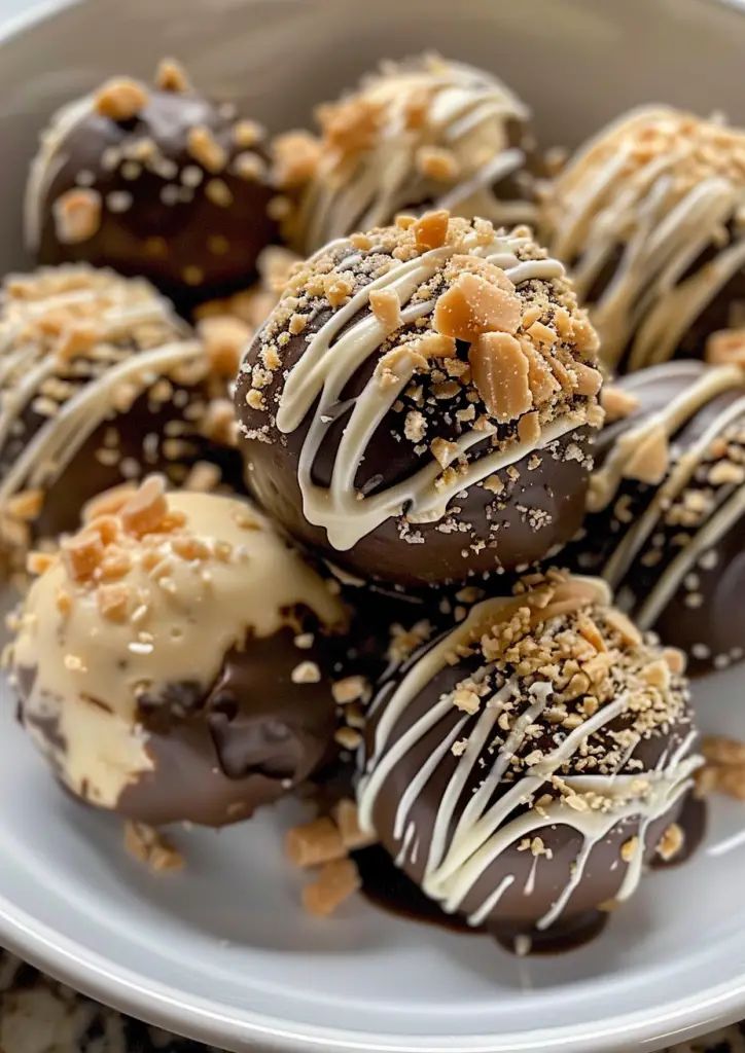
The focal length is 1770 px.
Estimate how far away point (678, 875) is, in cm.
20.9
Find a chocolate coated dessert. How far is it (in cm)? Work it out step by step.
Pixel: (423, 401)
Edge pixels: (356, 572), (492, 227)
Apparent size = sqrt((492 - 356)^2 + (572 - 227)^2) = 371 px
Actual size ≈ 3.9 cm
Depth = focal length * actual size / apparent size = 1770 * 3.9 / 371 = 18.6 cm
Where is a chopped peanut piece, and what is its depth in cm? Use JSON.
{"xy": [500, 375], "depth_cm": 17.9}
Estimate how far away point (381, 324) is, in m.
0.183
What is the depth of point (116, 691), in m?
0.195
